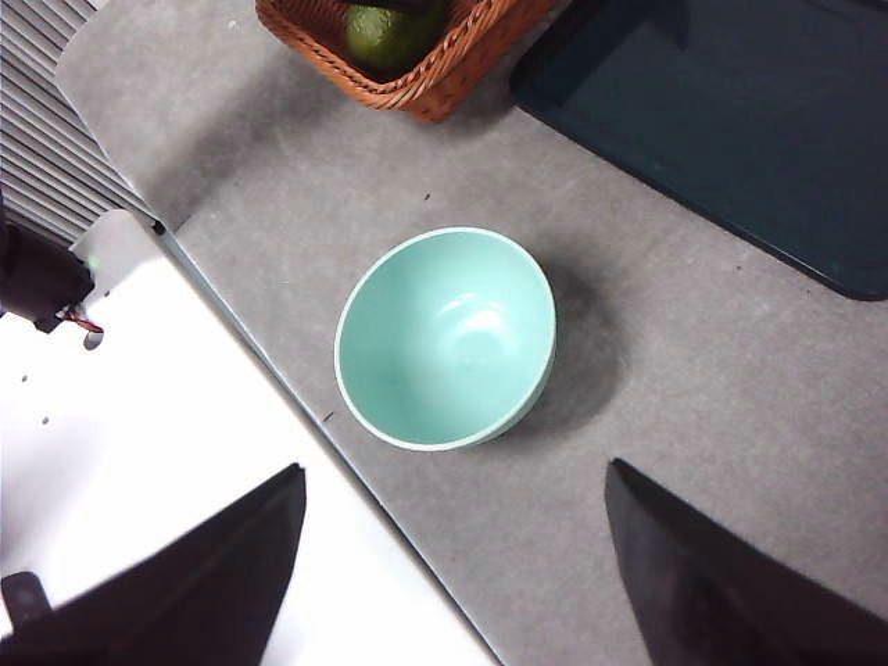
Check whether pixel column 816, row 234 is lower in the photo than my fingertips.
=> no
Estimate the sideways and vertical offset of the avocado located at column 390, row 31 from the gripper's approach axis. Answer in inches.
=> 1.7 in to the left; 4.2 in up
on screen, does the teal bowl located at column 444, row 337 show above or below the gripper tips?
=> above
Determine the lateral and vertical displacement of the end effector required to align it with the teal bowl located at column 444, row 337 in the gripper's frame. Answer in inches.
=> 0.3 in to the left; 2.5 in down
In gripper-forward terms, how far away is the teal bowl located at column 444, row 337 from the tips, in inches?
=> 9.3 in
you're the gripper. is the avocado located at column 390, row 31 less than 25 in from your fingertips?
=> yes
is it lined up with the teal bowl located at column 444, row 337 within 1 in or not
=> no
